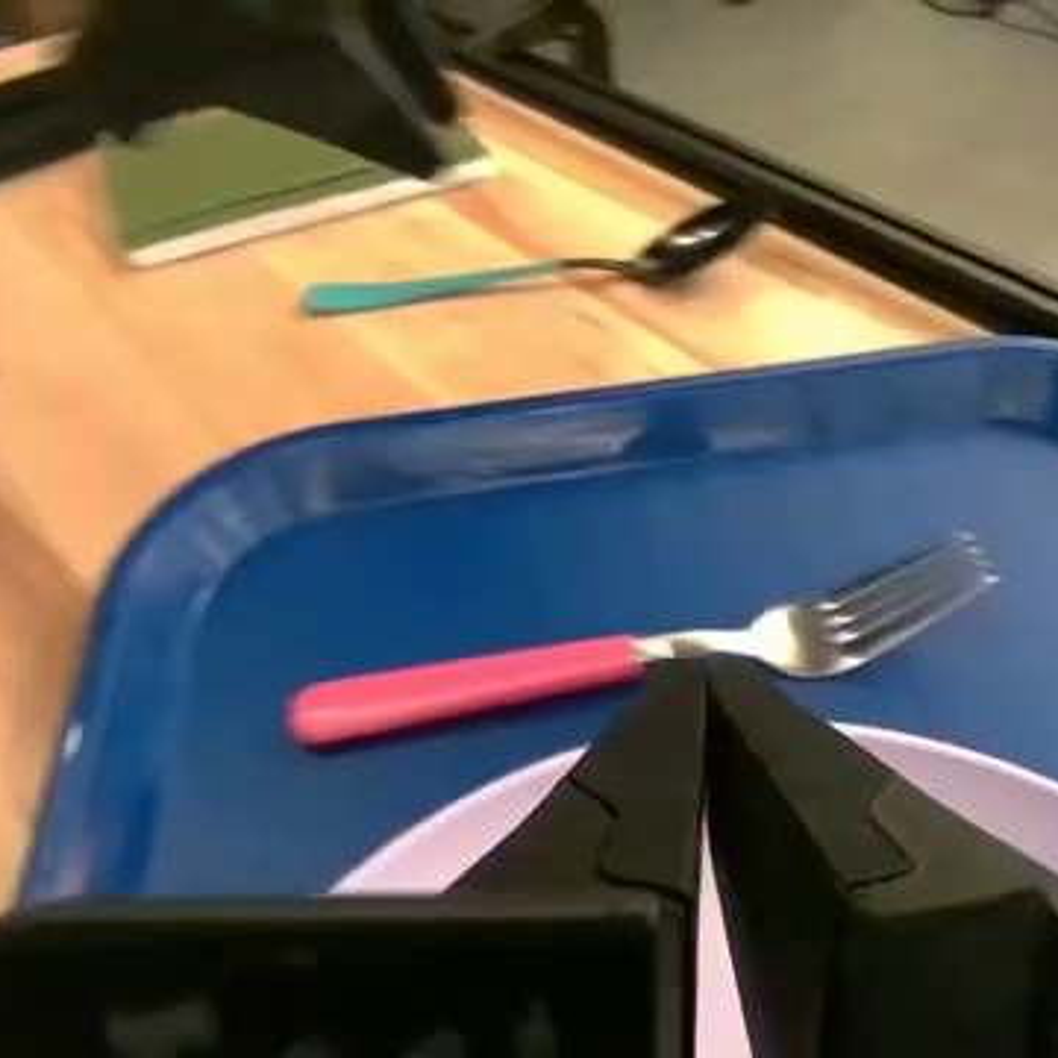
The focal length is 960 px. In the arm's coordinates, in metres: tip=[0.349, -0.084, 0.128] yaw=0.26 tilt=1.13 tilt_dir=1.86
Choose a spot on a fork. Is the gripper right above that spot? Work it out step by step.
Fork: at (818, 636)
Going straight down, the gripper lands at: (710, 1055)
Offset right in the picture ≈ 0.039 m
Offset up in the picture ≈ 0.110 m
Picture right, in the arm's axes = (cos(yaw), sin(yaw)) = (cos(0.26), sin(0.26)) = (0.966, 0.257)
Picture up, in the arm's axes = (-sin(yaw), cos(yaw)) = (-0.257, 0.966)
Move = offset right × picture right + offset up × picture up = 0.039 × (0.966, 0.257) + 0.110 × (-0.257, 0.966) = (0.009, 0.116) m
New position = tip + move = (0.349, -0.084) + (0.009, 0.116) = (0.358, 0.032) m
Distance to move = √(0.009² + 0.116²) = 0.116 m
Lined up (within 0.02 m)? 0.116 ≥ 0.02, so no
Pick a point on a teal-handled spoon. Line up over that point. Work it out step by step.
Teal-handled spoon: at (721, 224)
Going straight down, the gripper lands at: (710, 1055)
Offset right in the picture ≈ 0.025 m
Offset up in the picture ≈ 0.323 m
Picture right, in the arm's axes = (cos(yaw), sin(yaw)) = (cos(0.26), sin(0.26)) = (0.966, 0.257)
Picture up, in the arm's axes = (-sin(yaw), cos(yaw)) = (-0.257, 0.966)
Move = offset right × picture right + offset up × picture up = 0.025 × (0.966, 0.257) + 0.323 × (-0.257, 0.966) = (-0.059, 0.318) m
New position = tip + move = (0.349, -0.084) + (-0.059, 0.318) = (0.290, 0.234) m
Distance to move = √((-0.059)² + 0.318²) = 0.323 m
Lined up before moving (within 0.02 m)? 0.323 ≥ 0.02, so no
